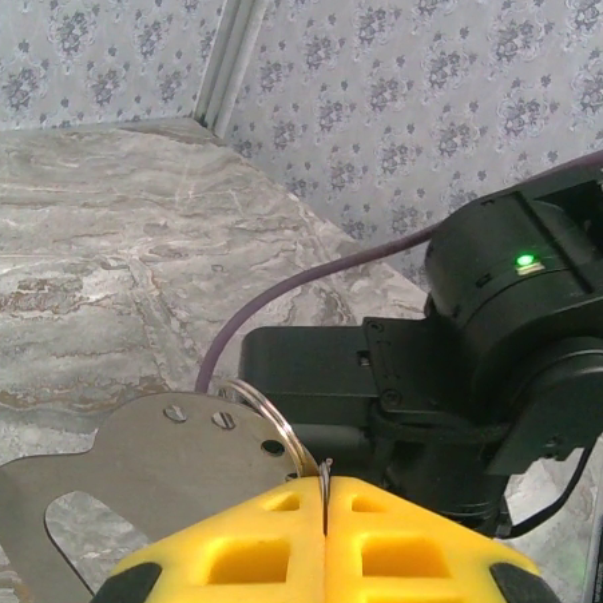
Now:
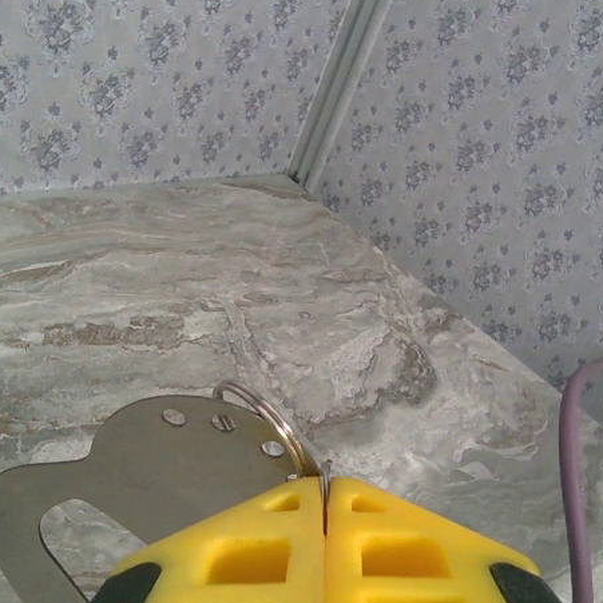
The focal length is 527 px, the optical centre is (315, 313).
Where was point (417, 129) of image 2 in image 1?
[329, 66]
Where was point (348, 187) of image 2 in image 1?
[260, 131]
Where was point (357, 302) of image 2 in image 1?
[273, 252]
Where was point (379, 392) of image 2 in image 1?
hidden
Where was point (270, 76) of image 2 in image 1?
[166, 6]
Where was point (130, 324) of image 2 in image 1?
[18, 288]
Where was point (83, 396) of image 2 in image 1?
out of view
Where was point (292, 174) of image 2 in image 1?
[199, 117]
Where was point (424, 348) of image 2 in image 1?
[344, 296]
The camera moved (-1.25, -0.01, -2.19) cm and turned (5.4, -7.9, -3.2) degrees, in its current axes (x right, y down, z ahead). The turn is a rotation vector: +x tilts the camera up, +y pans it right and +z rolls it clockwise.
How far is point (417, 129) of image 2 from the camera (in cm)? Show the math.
Match in image 1: (329, 66)
Lens distortion: small
Corrected for the turn = (329, 66) rotated by (-5.4, 7.9, 3.2) degrees = (413, 124)
Disparity in y = 124 - 129 = -5 px, too small to triangulate
Depth by eye ≈ 78.0 cm
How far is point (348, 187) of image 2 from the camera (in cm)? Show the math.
Match in image 1: (260, 131)
Lens distortion: small
Corrected for the turn = (260, 131) rotated by (-5.4, 7.9, 3.2) degrees = (342, 185)
Disparity in x = 342 - 348 = -6 px, too small to triangulate
Depth by eye ≈ 88.3 cm
